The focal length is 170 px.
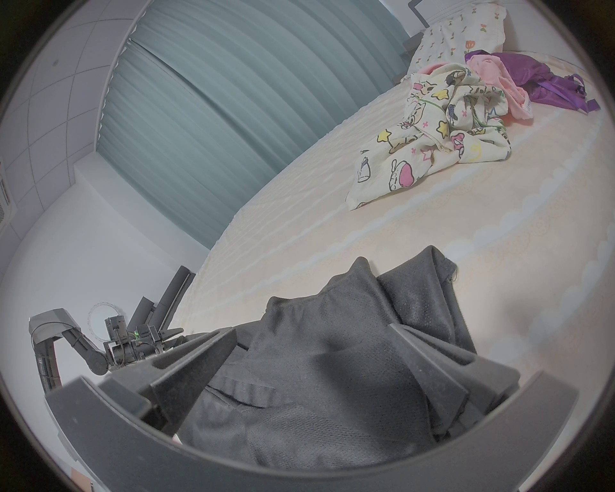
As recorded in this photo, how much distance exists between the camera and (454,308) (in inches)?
3.19

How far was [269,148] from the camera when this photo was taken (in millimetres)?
1323

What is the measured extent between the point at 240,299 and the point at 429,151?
38.3cm

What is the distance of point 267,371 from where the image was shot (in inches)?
5.20

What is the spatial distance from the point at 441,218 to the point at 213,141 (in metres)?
1.830

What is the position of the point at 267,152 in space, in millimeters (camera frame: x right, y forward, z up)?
(-354, 1353, 844)

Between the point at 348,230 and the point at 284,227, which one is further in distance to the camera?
the point at 284,227

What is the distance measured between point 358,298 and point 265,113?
1.553 m

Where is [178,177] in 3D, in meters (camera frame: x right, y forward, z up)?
(-1.480, 1.527, 0.784)

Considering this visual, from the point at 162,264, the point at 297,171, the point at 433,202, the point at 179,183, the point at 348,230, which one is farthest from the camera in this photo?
the point at 162,264

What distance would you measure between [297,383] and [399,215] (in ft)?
0.603

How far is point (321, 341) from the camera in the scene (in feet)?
0.425

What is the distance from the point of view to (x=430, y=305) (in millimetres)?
85

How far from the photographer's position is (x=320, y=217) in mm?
284

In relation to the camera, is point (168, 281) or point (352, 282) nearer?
point (352, 282)

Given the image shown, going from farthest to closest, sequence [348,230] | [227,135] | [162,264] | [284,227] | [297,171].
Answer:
[162,264] > [227,135] > [297,171] > [284,227] > [348,230]

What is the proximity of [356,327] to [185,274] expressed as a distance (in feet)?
8.284

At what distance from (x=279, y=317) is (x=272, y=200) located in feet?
1.819

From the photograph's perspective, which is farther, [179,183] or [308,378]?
[179,183]

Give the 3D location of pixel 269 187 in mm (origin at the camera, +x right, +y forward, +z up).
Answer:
(-230, 986, 366)

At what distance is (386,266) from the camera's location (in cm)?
13.9

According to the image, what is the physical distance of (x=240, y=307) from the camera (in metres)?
0.283

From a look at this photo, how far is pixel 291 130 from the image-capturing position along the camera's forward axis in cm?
120.8
